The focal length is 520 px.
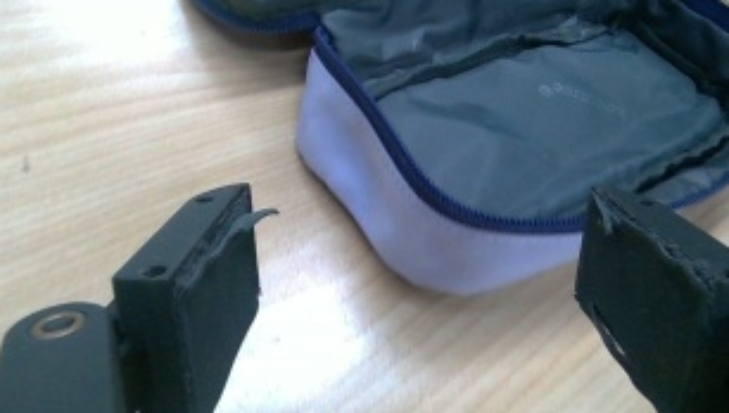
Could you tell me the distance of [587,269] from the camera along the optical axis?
0.284ft

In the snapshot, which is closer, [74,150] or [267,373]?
[267,373]

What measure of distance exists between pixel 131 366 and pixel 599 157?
20.6 centimetres

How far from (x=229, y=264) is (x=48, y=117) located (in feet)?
0.499

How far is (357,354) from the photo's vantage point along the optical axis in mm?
159

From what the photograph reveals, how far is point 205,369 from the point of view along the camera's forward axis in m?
0.070

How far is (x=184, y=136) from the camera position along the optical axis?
19.7 centimetres

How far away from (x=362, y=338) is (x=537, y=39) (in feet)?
0.592

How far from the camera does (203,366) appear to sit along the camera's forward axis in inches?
2.73

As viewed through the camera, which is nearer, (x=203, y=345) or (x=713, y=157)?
(x=203, y=345)

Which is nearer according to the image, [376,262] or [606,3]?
[376,262]

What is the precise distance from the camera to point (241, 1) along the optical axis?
20.0 cm

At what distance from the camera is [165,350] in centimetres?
6.4

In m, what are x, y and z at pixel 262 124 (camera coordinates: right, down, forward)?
(-0.040, -0.032, 0.207)

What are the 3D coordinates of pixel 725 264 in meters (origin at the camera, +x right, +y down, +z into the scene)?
(0.043, 0.007, 0.059)

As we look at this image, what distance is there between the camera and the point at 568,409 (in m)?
0.160

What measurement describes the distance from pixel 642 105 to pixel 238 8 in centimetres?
19.3

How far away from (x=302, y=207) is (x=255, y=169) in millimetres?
24

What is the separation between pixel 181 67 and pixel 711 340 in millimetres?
209

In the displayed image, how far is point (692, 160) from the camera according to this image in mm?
215

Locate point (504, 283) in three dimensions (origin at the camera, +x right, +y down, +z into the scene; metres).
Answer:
(0.046, 0.025, 0.166)

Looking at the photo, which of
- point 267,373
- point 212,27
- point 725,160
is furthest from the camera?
point 212,27

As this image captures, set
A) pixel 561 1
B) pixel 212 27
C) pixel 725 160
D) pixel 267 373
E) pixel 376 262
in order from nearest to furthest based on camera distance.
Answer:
1. pixel 267 373
2. pixel 376 262
3. pixel 725 160
4. pixel 212 27
5. pixel 561 1
